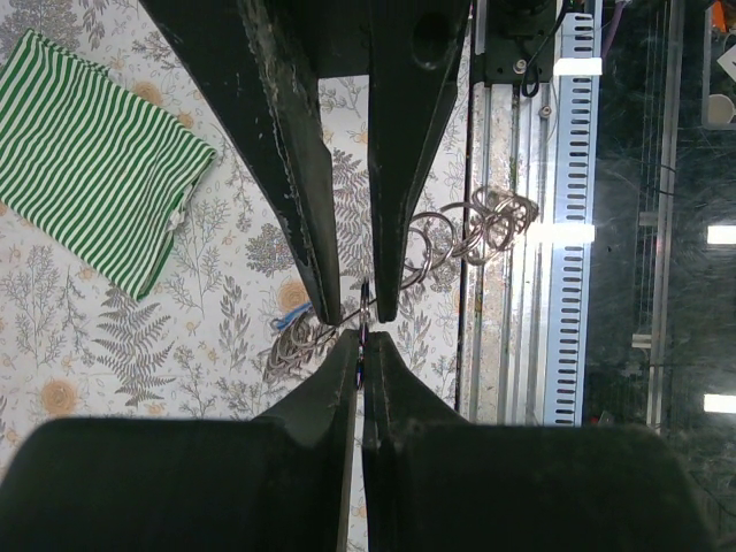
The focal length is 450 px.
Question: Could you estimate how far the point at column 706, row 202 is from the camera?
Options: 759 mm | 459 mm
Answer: 459 mm

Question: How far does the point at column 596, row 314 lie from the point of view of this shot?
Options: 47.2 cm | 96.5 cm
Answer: 47.2 cm

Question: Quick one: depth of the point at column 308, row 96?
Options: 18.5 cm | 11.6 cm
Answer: 11.6 cm

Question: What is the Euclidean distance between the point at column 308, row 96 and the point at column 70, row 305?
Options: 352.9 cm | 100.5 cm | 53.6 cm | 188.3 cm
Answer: 53.6 cm

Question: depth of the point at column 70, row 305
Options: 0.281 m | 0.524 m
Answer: 0.524 m

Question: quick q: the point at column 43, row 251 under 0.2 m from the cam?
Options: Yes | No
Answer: No

